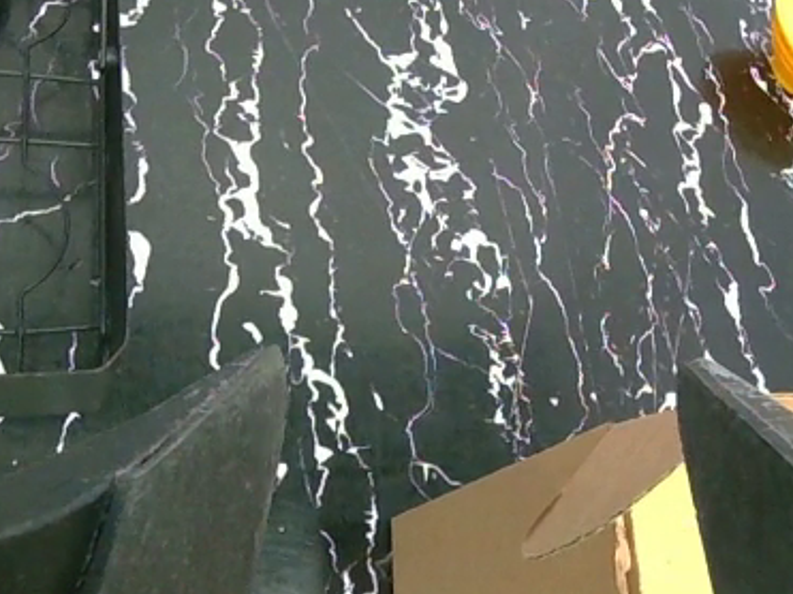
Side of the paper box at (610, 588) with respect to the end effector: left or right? Right.
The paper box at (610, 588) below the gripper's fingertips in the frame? Yes.
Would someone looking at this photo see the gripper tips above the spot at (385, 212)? No.
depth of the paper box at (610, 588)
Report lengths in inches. Roughly 9.1 inches.
